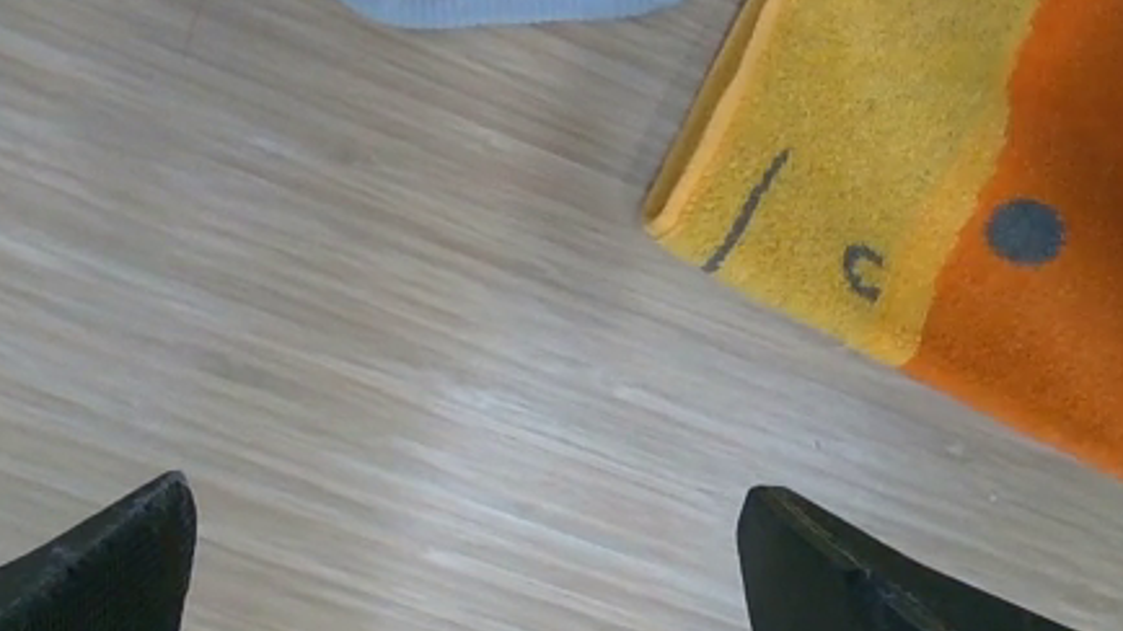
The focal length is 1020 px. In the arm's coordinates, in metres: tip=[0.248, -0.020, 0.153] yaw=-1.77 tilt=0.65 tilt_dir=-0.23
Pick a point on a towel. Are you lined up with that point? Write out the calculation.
Towel: at (989, 138)
Spot straight below the gripper: (470, 324)
Offset right in the image ≈ 0.136 m
Offset up in the image ≈ 0.052 m
Image right, in the arm's axes = (cos(yaw), sin(yaw)) = (cos(-1.77), sin(-1.77)) = (-0.198, -0.980)
Image up, in the arm's axes = (-sin(yaw), cos(yaw)) = (0.980, -0.198)
Move = offset right × image right + offset up × image up = 0.136 × (-0.198, -0.980) + 0.052 × (0.980, -0.198) = (0.024, -0.144) m
Target = tip + move = (0.248, -0.020) + (0.024, -0.144) = (0.272, -0.164) m
Distance to move = √(0.024² + (-0.144)²) = 0.146 m
Lined up (within 0.02 m)? 0.146 ≥ 0.02, so no
